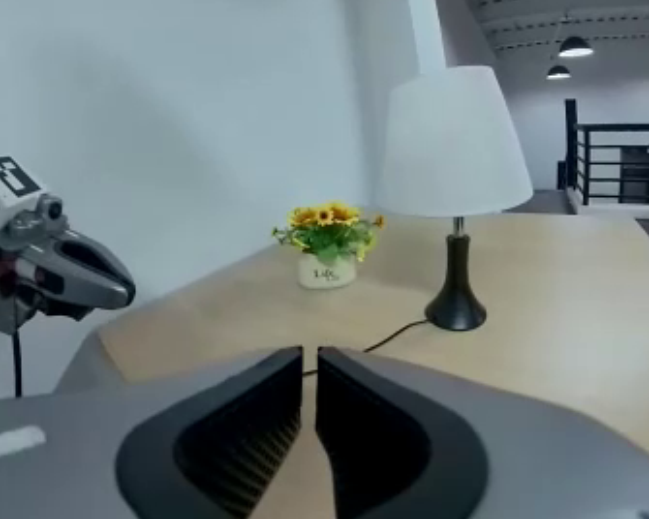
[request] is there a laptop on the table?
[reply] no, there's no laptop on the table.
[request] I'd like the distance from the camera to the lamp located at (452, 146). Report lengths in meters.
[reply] 0.30 metres
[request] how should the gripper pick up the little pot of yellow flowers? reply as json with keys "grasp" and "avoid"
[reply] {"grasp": "hold the white pot gently by its sides and keep it upright", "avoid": "squeezing or pulling on the flowers and leaves"}
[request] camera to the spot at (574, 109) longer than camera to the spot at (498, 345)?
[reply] Yes
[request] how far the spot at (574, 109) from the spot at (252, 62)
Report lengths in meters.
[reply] 4.29 metres
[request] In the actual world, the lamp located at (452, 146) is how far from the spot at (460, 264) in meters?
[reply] 0.19 metres
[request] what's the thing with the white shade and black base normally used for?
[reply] it's a lamp, used to light up the area around it.
